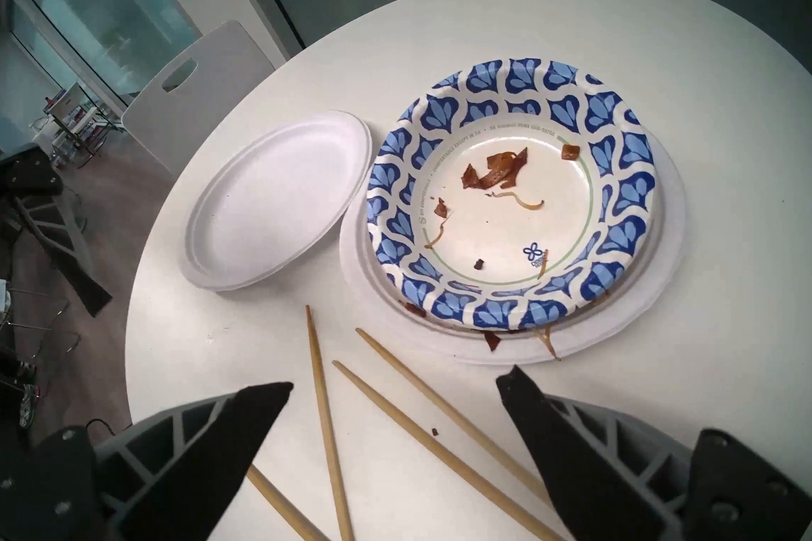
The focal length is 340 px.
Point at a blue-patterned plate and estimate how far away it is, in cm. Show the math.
Location: (555, 256)
Edge pixels: (367, 193), (652, 193)
Span in pixels = 652 − 367 = 285 px
Real span ≈ 17.6 cm
Depth = focal length × real span ÷ span in pixels = 340 × 17.6 ÷ 285 = 21.0 cm
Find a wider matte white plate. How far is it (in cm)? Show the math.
Location: (278, 195)
Edge pixels: (189, 280), (359, 119)
Span in pixels = √((359 − 189)² + (280 − 119)²) = 234 px
Real span ≈ 25.3 cm
Depth = focal length × real span ÷ span in pixels = 340 × 25.3 ÷ 234 = 36.8 cm
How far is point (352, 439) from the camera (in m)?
0.228
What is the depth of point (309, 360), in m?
0.271
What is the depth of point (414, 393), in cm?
22.7
